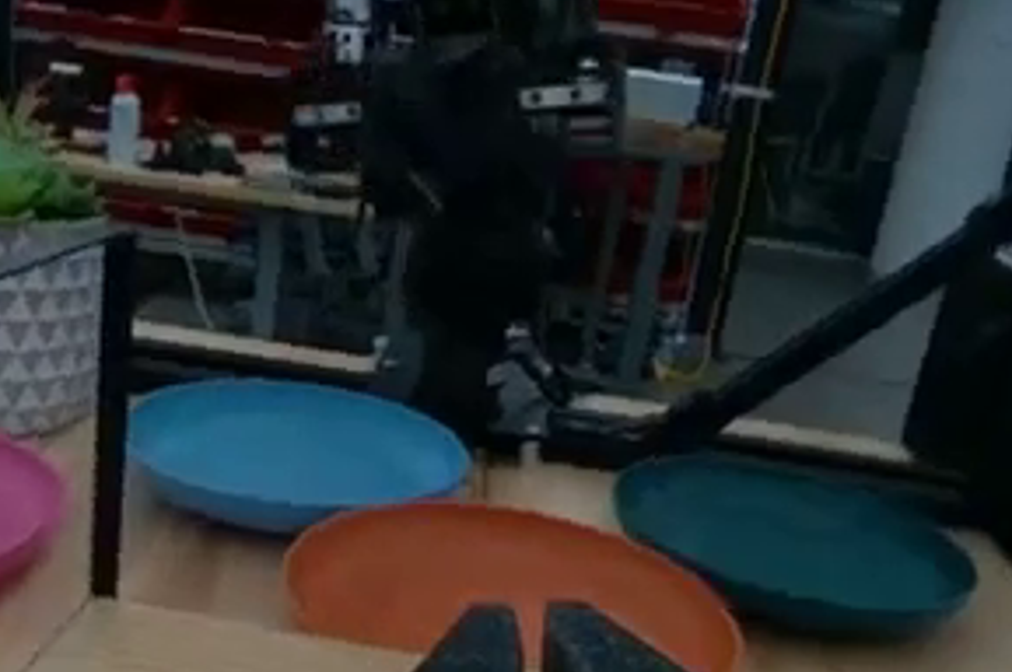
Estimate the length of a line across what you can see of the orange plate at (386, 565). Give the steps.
True size ~ 20.4 cm
Edges: (289, 558), (727, 612)
Size in the image = sqrt((727 - 289)**2 + (612 - 558)**2) = 441 px
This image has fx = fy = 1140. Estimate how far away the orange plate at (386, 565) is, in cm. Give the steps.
Depth = focal length * true size / size in the image = 1140 * 20.4 / 441 = 52.7 cm
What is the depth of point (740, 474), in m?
0.724
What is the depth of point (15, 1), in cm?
348.0
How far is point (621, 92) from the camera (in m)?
0.545
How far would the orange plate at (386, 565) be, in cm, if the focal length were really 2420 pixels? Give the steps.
Depth = focal length * true size / size in the image = 2420 * 20.4 / 441 = 111.9 cm
